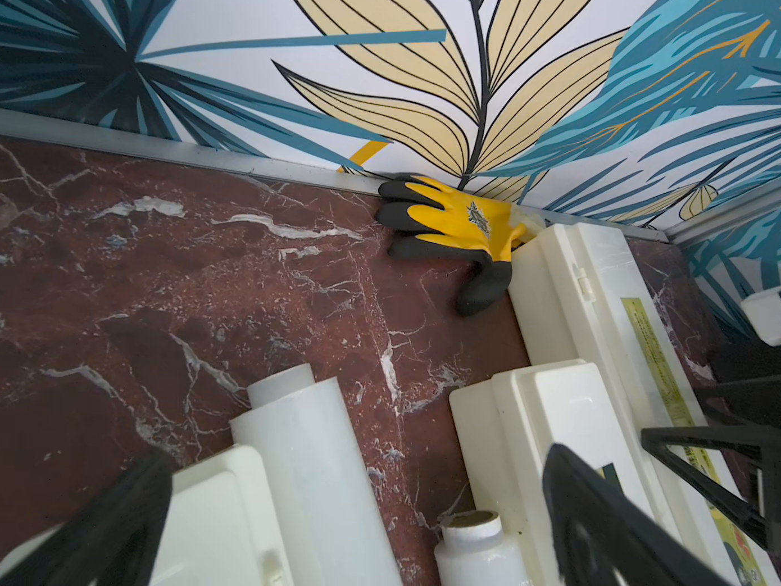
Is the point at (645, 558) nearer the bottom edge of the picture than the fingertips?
yes

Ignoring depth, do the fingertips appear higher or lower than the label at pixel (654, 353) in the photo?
lower

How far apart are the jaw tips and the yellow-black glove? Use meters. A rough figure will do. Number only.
0.31

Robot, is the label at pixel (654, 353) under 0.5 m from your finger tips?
yes

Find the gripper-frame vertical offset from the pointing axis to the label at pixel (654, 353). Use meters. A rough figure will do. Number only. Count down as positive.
0.14

